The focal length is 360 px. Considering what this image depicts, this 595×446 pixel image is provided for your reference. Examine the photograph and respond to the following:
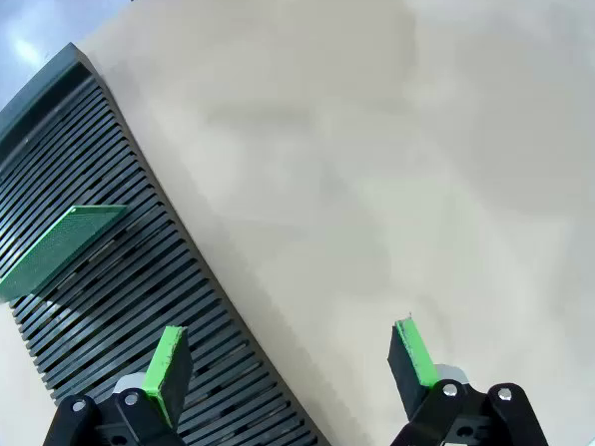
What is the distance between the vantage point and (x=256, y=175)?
10.22 inches

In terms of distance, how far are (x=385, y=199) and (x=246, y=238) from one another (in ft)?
0.336

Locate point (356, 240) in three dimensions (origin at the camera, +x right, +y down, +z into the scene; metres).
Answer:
(0.041, 0.012, 0.247)

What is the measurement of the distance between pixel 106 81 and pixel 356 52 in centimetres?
22.6

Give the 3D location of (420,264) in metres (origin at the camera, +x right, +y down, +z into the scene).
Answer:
(0.086, 0.029, 0.241)

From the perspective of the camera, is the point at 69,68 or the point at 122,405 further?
the point at 69,68

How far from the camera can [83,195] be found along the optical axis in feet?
0.812

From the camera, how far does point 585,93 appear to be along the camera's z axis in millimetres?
247

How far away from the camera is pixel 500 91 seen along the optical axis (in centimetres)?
25.3

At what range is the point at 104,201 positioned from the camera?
0.247m

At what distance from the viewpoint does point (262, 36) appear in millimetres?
277

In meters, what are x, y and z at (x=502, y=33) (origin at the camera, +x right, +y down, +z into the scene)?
(0.187, -0.174, 0.261)

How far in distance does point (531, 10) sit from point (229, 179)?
1.107ft

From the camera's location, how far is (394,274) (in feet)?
0.792

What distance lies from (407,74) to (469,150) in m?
0.077

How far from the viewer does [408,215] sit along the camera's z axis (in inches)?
9.70

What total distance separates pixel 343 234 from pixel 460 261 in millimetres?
87

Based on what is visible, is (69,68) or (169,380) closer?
(169,380)

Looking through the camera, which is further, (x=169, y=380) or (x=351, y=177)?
(x=351, y=177)

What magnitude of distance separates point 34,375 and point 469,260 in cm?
37.5

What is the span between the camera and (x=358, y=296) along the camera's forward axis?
241 mm
